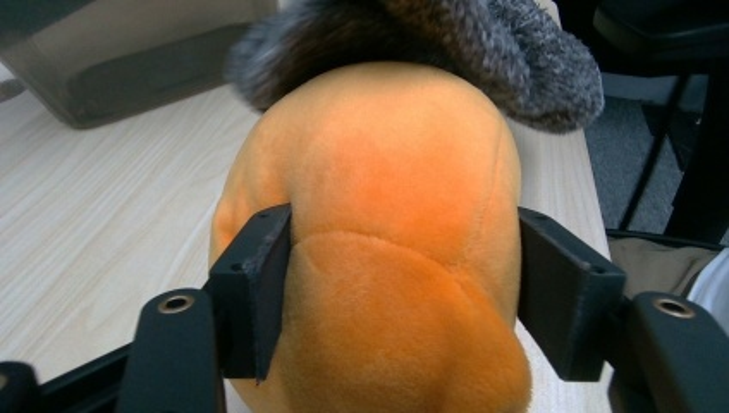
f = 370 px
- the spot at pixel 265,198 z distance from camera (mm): 98
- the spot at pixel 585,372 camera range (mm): 72
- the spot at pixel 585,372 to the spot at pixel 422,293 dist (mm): 35
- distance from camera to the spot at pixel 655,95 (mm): 1215
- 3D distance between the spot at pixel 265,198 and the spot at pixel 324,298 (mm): 34
